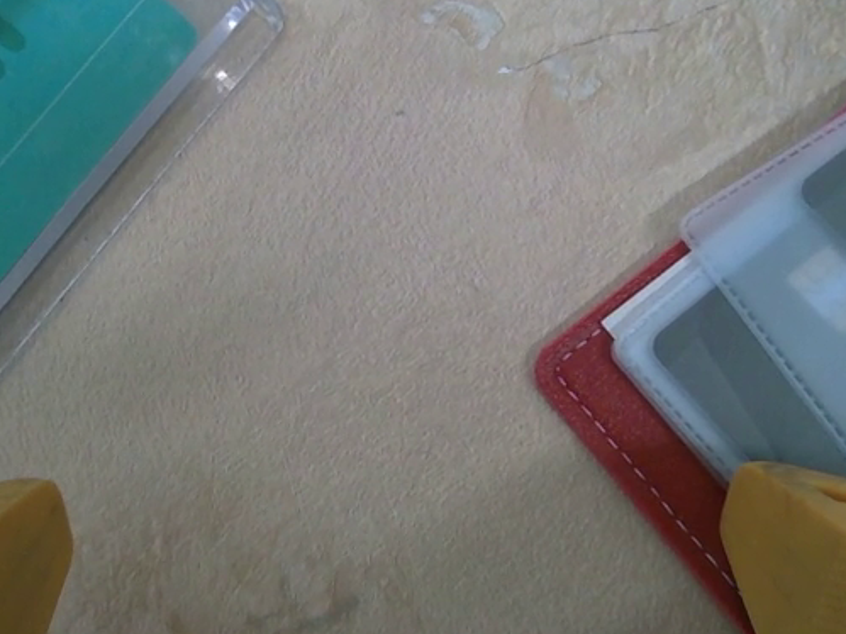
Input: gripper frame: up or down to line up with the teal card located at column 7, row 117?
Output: Up.
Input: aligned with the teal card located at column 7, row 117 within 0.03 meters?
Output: Nope.
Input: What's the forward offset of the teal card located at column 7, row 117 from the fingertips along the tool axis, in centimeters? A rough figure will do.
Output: 4 centimeters.
